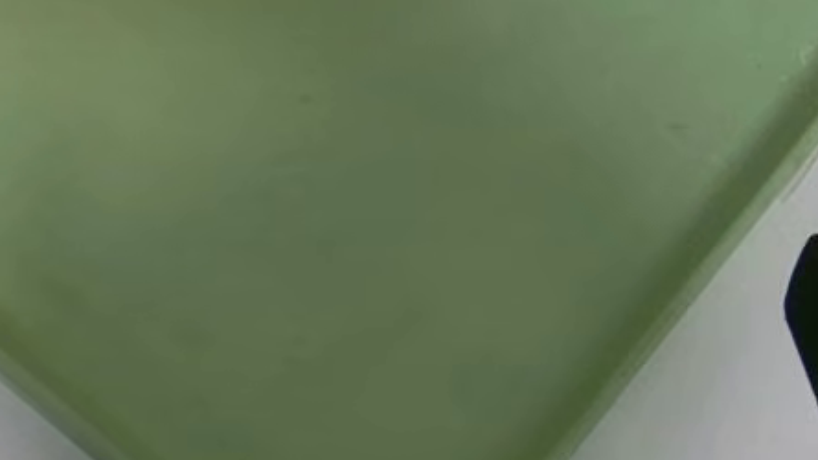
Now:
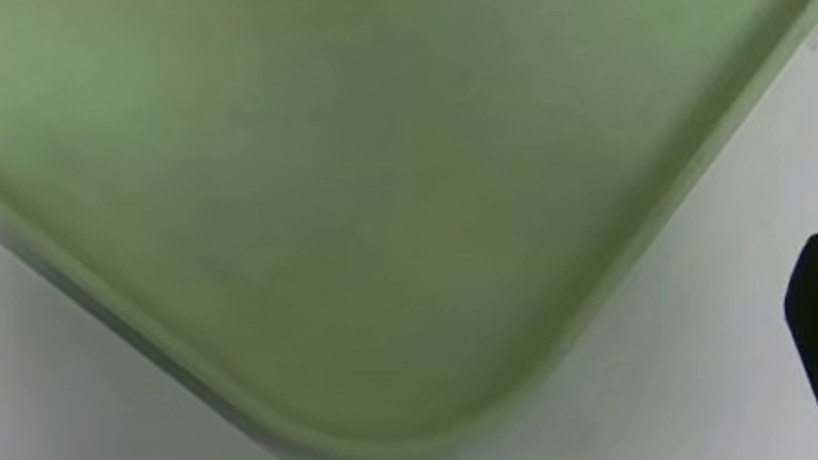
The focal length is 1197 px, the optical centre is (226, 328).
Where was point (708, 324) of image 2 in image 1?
out of view
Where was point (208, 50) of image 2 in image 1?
[190, 179]
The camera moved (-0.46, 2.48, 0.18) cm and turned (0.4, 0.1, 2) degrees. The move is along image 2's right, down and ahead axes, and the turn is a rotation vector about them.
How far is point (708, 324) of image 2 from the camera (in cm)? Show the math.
Same point in image 1: out of view, so can't triangulate
Estimated depth ≈ 20.2 cm
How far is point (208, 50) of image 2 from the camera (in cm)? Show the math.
Same point in image 1: (190, 179)
Lens distortion: small
Without the rotation = (190, 179) rotated by (-0.4, -0.1, -2) degrees = (183, 189)
Disparity in y = 189 - 50 = 139 px
Pixels from centre = 189 - 328 = -139 px
Depth = (focal length * move down - pixels from centre * move ahead) / disparity = (1197 * 2.48 - (-139) * 0.18) / 139 = (2968.56 - (-25.02)) / 139 = 2993.58 / 139 = 21.5 cm
